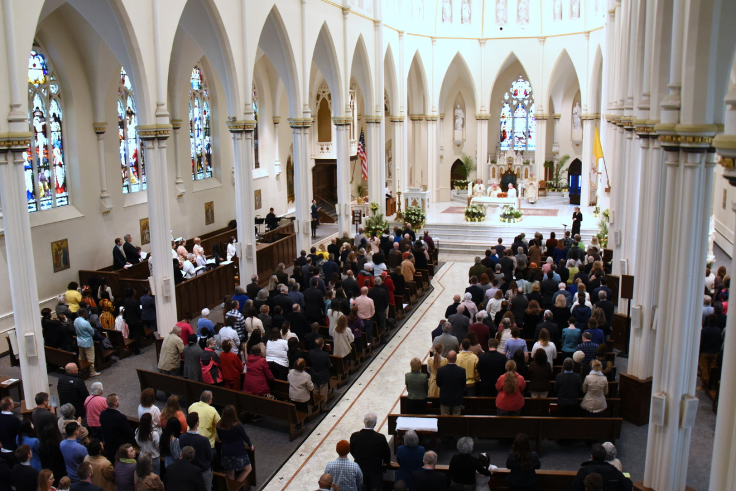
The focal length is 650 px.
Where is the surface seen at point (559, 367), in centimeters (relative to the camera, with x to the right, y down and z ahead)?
(311, 199, 1059)

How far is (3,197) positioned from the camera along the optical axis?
1004 cm

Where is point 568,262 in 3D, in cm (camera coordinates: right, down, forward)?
(450, 38, 1464)

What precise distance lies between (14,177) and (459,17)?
79.8 ft

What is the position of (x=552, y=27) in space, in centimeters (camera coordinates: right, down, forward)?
(828, -977, 2916)

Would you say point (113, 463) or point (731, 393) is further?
point (113, 463)

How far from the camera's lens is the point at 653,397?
25.5 ft

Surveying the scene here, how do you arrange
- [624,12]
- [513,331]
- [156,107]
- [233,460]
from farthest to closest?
[624,12]
[156,107]
[513,331]
[233,460]

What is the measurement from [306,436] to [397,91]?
1995 centimetres

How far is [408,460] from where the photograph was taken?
24.3 ft

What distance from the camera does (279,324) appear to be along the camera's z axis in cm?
1152

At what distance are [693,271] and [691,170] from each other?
1169mm

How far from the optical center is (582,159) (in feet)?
93.1

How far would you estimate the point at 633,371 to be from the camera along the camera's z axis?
34.6 ft

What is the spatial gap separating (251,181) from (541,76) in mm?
18077

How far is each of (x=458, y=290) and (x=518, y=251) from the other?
2.87 metres

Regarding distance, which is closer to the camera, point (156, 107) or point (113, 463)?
point (113, 463)

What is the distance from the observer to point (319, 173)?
3158 centimetres

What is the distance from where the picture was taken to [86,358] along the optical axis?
12.4 meters

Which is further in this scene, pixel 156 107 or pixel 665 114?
pixel 156 107

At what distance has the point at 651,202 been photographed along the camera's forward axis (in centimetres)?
964

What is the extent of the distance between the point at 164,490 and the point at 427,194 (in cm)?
2184

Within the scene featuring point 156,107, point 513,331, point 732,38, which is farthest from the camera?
point 156,107
